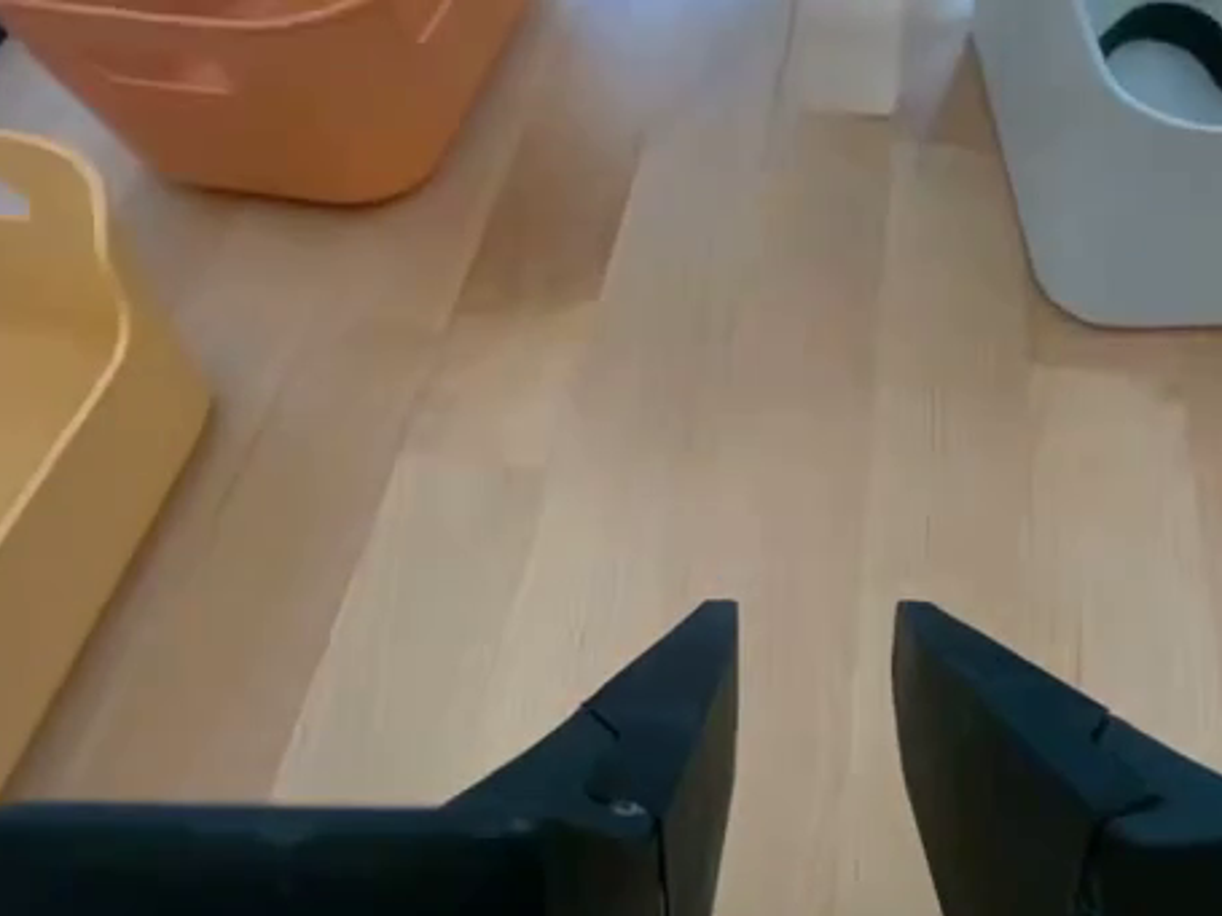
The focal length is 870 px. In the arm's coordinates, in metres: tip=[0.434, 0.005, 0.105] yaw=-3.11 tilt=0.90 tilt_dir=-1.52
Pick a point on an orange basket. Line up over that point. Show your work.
Orange basket: pixel (296, 98)
Where the gripper would land: (780, 822)
Offset right in the image ≈ -0.143 m
Offset up in the image ≈ 0.198 m
Image right, in the arm's axes = (cos(yaw), sin(yaw)) = (cos(-3.11), sin(-3.11)) = (-1.000, -0.032)
Image up, in the arm's axes = (-sin(yaw), cos(yaw)) = (0.032, -1.000)
Move = offset right * image right + offset up * image up = -0.143 * (-1.000, -0.032) + 0.198 * (0.032, -1.000) = (0.149, -0.193) m
Goal = tip + move = (0.434, 0.005) + (0.149, -0.193) = (0.583, -0.188) m
Length of the move = sqrt(0.149^2 + (-0.193)^2) = 0.244 m
Lined up before the move (within 0.02 m)? 0.244 >= 0.02, so no
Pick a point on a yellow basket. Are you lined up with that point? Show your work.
Yellow basket: pixel (33, 398)
Where the gripper would land: (780, 822)
Offset right in the image ≈ -0.229 m
Offset up in the image ≈ 0.123 m
Image right, in the arm's axes = (cos(yaw), sin(yaw)) = (cos(-3.11), sin(-3.11)) = (-1.000, -0.032)
Image up, in the arm's axes = (-sin(yaw), cos(yaw)) = (0.032, -1.000)
Move = offset right * image right + offset up * image up = -0.229 * (-1.000, -0.032) + 0.123 * (0.032, -1.000) = (0.233, -0.116) m
Goal = tip + move = (0.434, 0.005) + (0.233, -0.116) = (0.667, -0.111) m
Length of the move = sqrt(0.233^2 + (-0.116)^2) = 0.260 m
Lined up (within 0.02 m)? 0.260 >= 0.02, so no
